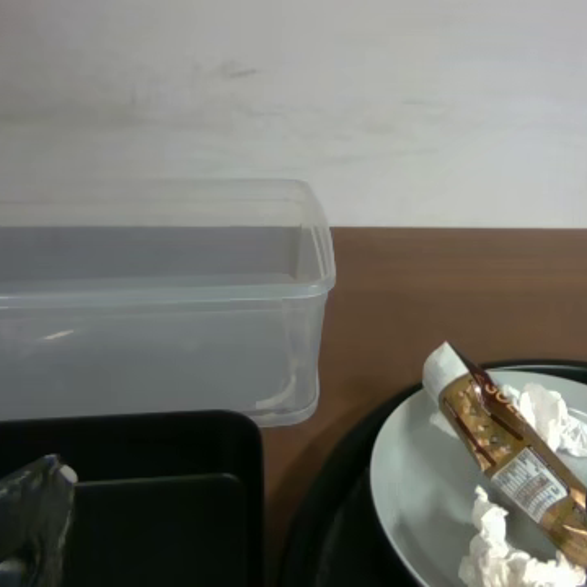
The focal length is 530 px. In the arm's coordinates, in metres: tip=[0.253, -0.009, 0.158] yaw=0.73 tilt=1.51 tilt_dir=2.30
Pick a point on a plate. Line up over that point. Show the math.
Plate: at (426, 475)
Going straight down, the gripper lands: below the image
Gap right in the image ≈ 0.059 m
Gap up in the image ≈ 0.147 m
Image right, in the arm's axes = (cos(yaw), sin(yaw)) = (cos(0.73), sin(0.73)) = (0.745, 0.667)
Image up, in the arm's axes = (-sin(yaw), cos(yaw)) = (-0.667, 0.745)
Move = gap right × image right + gap up × image up = 0.059 × (0.745, 0.667) + 0.147 × (-0.667, 0.745) = (-0.054, 0.149) m
Goal = tip + move = (0.253, -0.009) + (-0.054, 0.149) = (0.199, 0.140) m
Distance to move = √((-0.054)² + 0.149²) = 0.158 m
Lined up already (within 0.02 m)? 0.158 ≥ 0.02, so no
